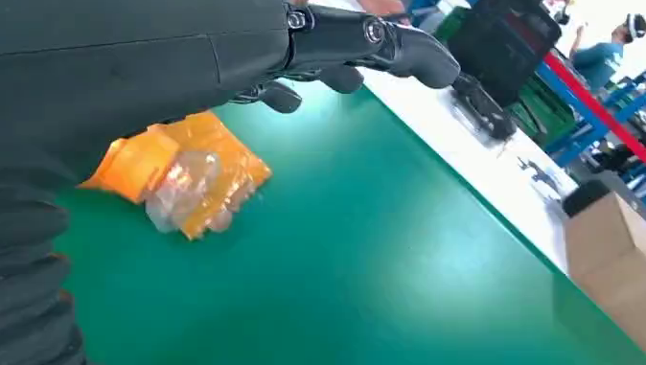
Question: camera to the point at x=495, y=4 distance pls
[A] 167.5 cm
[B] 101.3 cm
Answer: [A]

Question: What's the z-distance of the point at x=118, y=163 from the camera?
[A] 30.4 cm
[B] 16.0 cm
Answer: [A]

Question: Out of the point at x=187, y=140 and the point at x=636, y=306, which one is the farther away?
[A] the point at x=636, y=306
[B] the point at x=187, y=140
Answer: [A]

